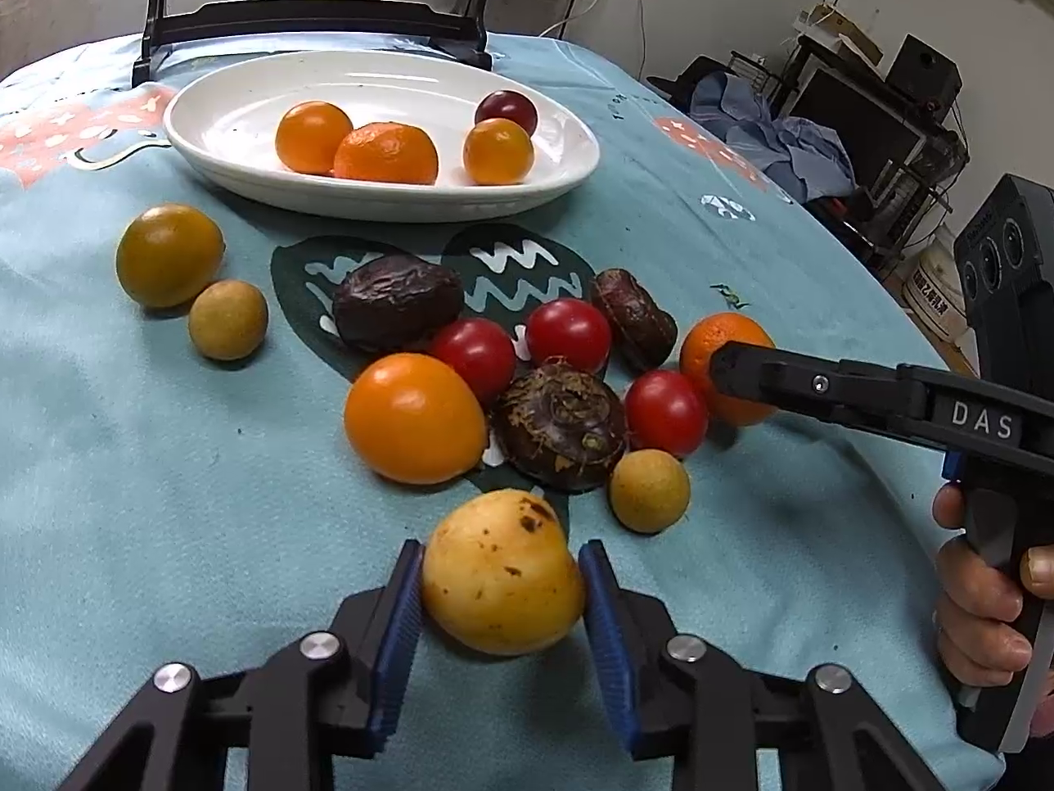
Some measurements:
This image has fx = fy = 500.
If the image is turned a quarter turn clockwise, does the yellow spotted fruit at (502, 574) end up higher or lower than the greenish citrus? Lower
Suppose the orange tomato at (415, 417) is pushed on its right side, camera view. Does it slide toward the greenish citrus? Yes
